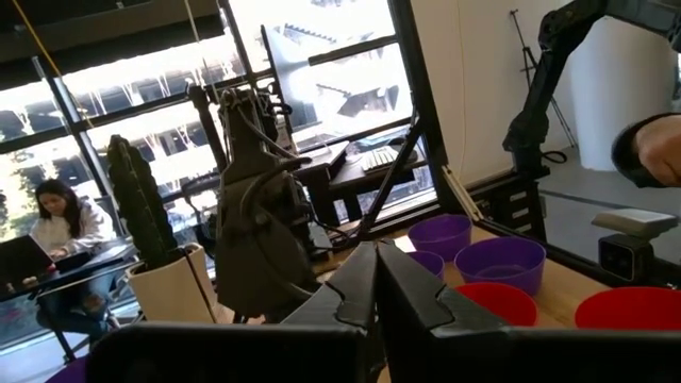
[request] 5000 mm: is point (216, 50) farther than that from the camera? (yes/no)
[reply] no
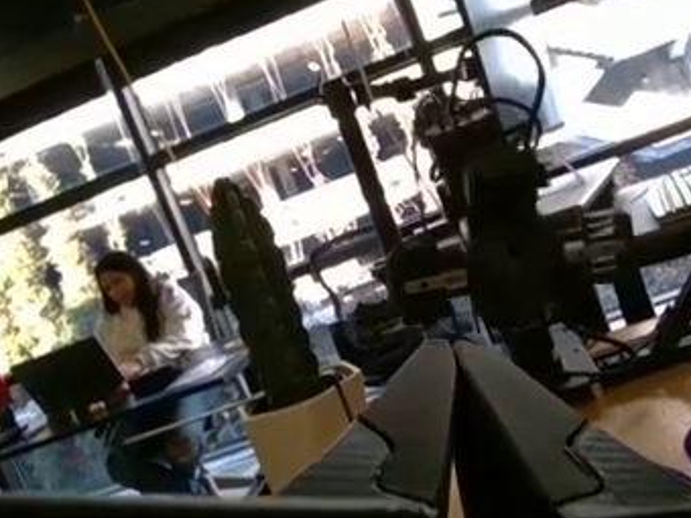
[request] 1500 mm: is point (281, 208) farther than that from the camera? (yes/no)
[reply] yes
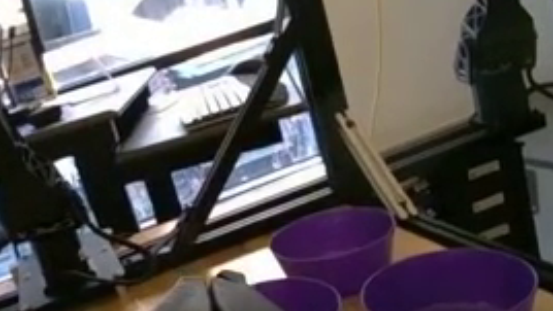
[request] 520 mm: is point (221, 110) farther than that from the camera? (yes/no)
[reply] yes
